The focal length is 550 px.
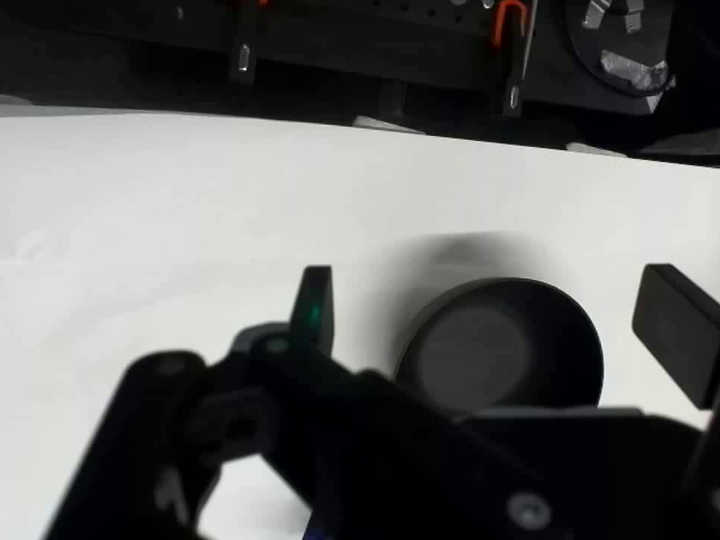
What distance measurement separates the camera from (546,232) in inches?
18.02

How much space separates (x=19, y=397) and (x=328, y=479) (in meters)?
0.373

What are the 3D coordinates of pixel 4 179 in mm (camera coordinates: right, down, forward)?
(-226, -58, 368)

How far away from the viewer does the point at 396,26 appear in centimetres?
50.1

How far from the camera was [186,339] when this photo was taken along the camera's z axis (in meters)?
0.414

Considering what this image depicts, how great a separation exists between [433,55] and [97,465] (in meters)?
0.496

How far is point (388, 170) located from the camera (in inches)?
16.74

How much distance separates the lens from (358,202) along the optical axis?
1.395 feet

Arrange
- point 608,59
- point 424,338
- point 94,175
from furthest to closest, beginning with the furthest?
1. point 608,59
2. point 424,338
3. point 94,175

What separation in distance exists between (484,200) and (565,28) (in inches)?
8.93

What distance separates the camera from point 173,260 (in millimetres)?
404

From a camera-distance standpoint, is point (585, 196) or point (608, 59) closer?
point (585, 196)

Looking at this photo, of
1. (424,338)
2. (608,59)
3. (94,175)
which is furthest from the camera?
(608,59)

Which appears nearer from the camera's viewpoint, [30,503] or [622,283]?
[30,503]

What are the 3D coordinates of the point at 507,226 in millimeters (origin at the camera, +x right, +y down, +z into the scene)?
(123, -36, 451)

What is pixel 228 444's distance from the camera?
0.114 meters

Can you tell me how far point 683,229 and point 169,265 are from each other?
435 mm

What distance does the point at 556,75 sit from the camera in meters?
0.536

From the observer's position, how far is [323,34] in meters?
0.487

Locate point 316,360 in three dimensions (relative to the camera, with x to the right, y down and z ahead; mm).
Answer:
(-9, 18, 110)

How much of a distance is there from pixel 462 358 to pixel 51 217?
1.059ft

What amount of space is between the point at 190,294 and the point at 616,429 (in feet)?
1.185

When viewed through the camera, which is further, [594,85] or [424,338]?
[594,85]
